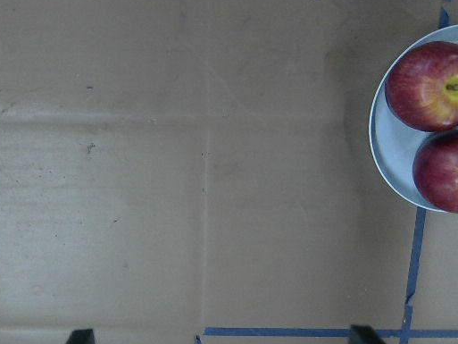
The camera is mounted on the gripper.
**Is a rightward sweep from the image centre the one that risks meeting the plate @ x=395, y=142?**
yes

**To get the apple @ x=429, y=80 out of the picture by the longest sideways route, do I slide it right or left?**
left

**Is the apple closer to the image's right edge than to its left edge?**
yes

